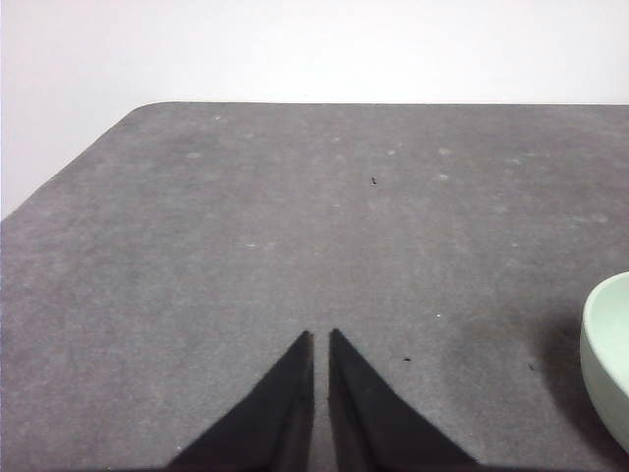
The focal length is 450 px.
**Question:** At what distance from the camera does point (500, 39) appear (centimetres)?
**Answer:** 66.4 cm.

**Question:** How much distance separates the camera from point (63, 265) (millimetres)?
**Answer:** 351 mm.

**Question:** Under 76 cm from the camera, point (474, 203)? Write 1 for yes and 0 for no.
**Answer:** 1

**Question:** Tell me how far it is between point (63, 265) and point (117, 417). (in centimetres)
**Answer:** 16.5 cm.

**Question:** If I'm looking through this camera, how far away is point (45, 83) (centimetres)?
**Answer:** 68.5 cm.

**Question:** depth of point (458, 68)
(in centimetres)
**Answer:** 68.5 cm.

